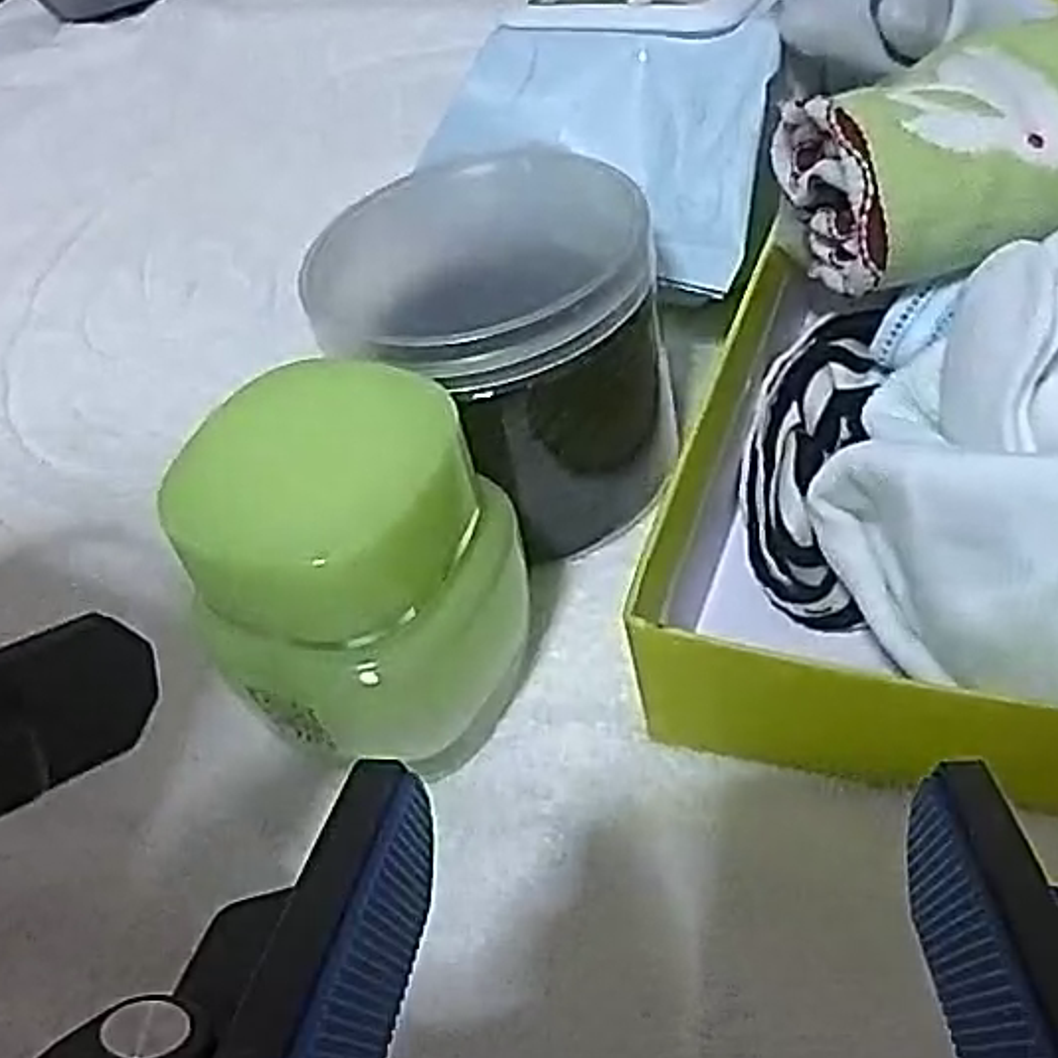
The green jar has a width of 5.6 centimeters.
The estimated distance from the lime-green box at (x=738, y=701) to the green jar at (x=343, y=540) is 6.7 centimeters.
The depth of the lime-green box at (x=738, y=701) is 19.3 centimeters.
